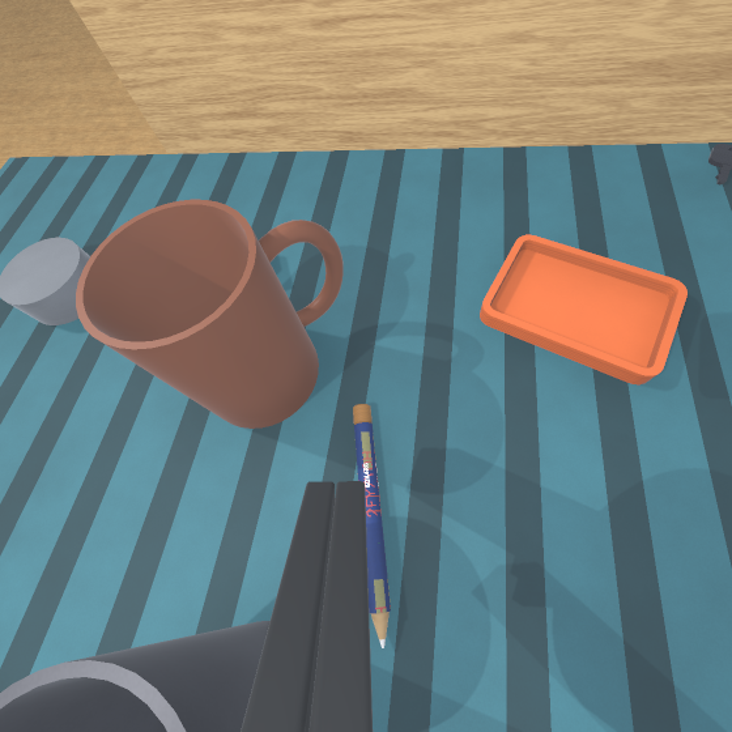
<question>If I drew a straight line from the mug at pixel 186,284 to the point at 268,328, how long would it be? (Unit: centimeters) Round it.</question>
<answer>Measured in 3D, the distance from the mug at pixel 186,284 to the point at 268,328 is 7 cm.</answer>
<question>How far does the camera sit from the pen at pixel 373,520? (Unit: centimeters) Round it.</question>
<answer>The camera sees the pen at pixel 373,520 at a depth of 18 cm.</answer>
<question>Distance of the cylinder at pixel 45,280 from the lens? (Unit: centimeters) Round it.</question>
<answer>Relative to the camera, the cylinder at pixel 45,280 sits at a depth of 26 cm.</answer>
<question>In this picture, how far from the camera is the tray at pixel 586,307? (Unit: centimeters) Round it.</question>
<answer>From the lens, the tray at pixel 586,307 is about 23 cm away.</answer>
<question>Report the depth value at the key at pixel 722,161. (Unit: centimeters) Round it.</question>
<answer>Measured from the camera, the key at pixel 722,161 is 26 cm away.</answer>
